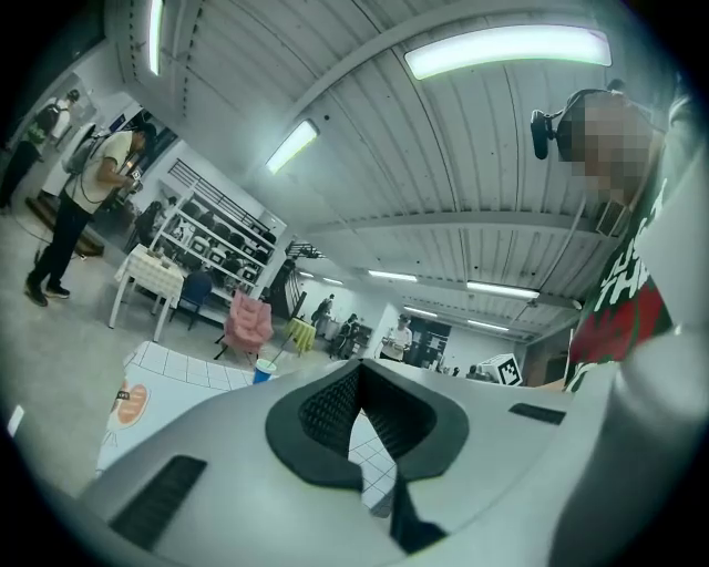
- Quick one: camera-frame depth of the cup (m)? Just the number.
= 0.50
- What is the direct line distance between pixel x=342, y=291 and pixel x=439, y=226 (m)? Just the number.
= 3.84
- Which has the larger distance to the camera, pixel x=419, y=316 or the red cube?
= No red cube visible
